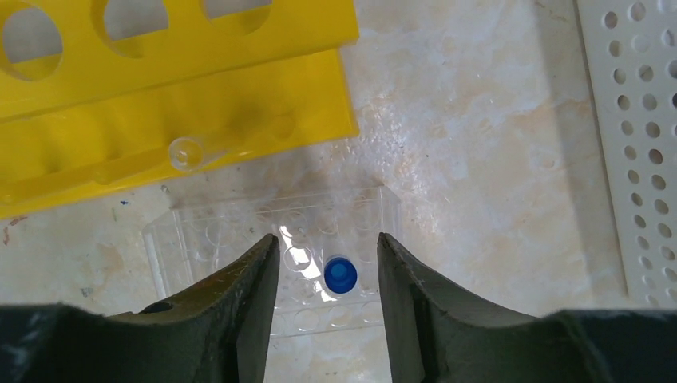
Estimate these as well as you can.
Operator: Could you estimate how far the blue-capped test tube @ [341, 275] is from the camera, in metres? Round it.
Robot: 0.13 metres
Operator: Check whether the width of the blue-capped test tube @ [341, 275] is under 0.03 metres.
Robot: yes
